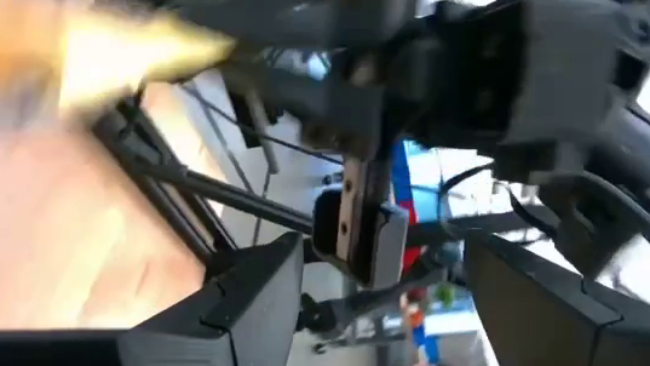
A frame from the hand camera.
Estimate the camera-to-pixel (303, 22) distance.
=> 0.142 meters
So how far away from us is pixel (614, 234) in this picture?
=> 0.165 meters
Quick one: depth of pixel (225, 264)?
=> 0.627 meters
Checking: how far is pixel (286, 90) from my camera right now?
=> 0.143 meters
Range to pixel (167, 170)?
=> 0.485 meters
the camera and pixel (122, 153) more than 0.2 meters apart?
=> Yes
